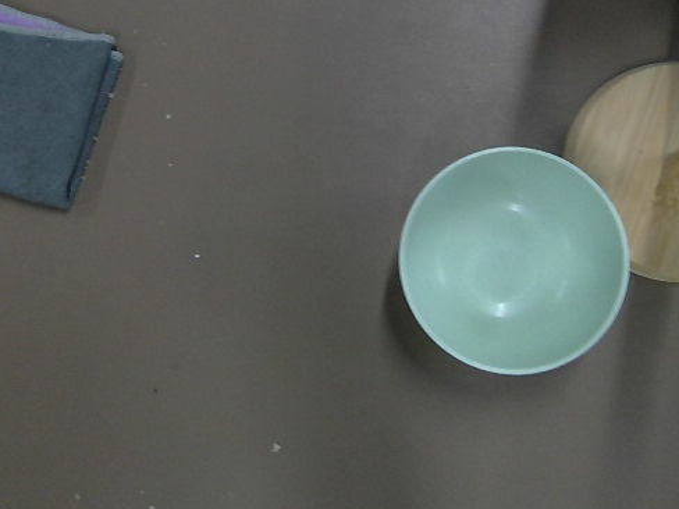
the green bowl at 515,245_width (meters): 0.134
